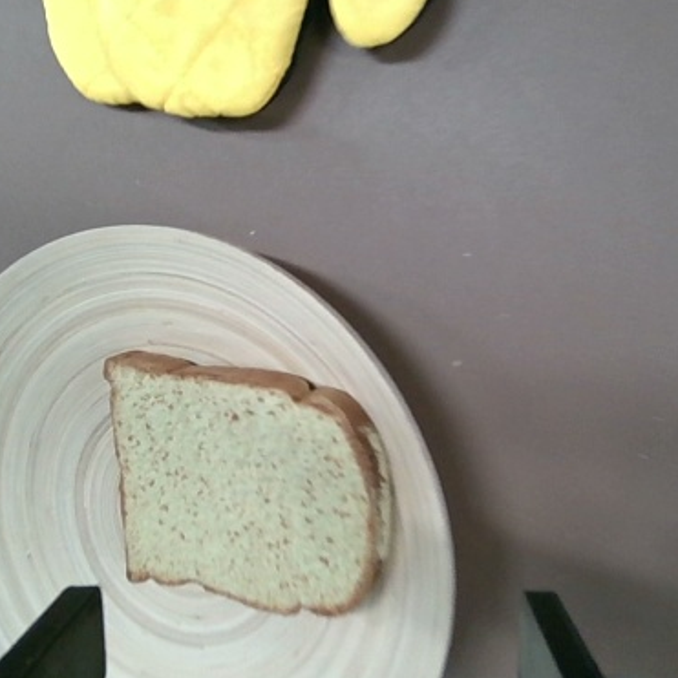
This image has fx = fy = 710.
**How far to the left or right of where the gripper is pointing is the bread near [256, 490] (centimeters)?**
Left by 3.5 centimeters.

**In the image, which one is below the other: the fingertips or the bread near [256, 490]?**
The fingertips.

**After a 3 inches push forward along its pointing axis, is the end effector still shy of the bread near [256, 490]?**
Yes.

